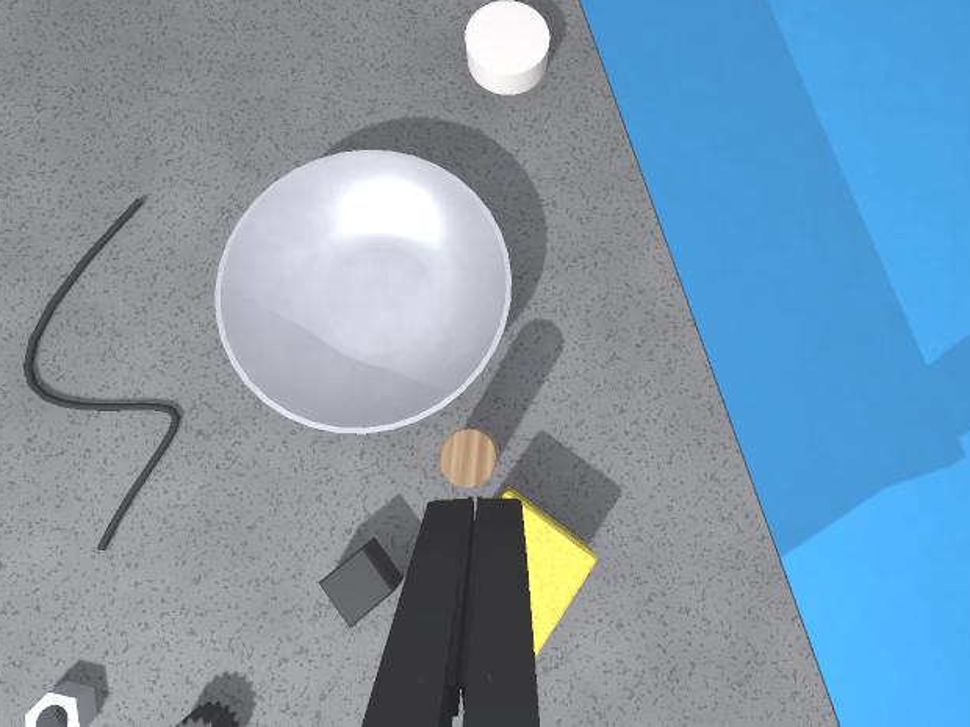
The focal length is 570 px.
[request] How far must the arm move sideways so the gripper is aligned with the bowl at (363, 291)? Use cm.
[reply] 9.2 left
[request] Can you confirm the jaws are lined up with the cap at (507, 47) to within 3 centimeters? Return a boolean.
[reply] False
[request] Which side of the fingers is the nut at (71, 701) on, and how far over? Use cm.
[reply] 23.0 left
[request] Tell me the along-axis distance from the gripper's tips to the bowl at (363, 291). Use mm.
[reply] 253
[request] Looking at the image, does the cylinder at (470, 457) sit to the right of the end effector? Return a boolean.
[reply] False
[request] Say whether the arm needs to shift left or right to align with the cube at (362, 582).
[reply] left
